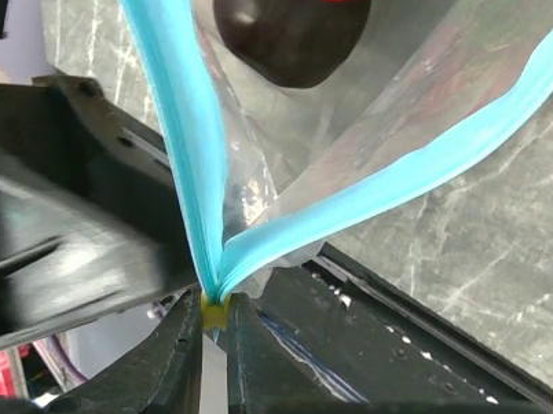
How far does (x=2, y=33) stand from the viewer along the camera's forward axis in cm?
22.5

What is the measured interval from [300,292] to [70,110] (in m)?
0.202

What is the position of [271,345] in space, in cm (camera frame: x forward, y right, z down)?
(10.1, -0.1, 2.6)

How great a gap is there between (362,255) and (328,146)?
0.065 meters

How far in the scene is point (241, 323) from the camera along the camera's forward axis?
0.115 meters

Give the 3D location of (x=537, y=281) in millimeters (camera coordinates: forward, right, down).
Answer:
(237, 111, 32)

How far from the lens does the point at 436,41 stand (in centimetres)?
24.6

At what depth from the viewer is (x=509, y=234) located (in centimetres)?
24.2

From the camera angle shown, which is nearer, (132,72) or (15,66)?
(132,72)

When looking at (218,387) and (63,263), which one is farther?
(218,387)

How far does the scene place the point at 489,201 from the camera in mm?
246

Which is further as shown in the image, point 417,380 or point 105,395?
point 417,380

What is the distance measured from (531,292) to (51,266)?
0.650 ft

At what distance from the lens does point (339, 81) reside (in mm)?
294

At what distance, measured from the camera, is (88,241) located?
0.143 meters

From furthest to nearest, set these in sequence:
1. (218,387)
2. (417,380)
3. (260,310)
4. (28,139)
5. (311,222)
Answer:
(218,387), (260,310), (417,380), (28,139), (311,222)

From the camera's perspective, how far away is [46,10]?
57.7 centimetres

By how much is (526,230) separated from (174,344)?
185mm

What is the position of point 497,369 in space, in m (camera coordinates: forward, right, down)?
(0.263, 0.106, 0.078)

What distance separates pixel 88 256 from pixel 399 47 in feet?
0.600

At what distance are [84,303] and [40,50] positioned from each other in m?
0.571

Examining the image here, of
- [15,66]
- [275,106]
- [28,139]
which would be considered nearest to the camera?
[28,139]

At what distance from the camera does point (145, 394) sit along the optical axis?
77 mm
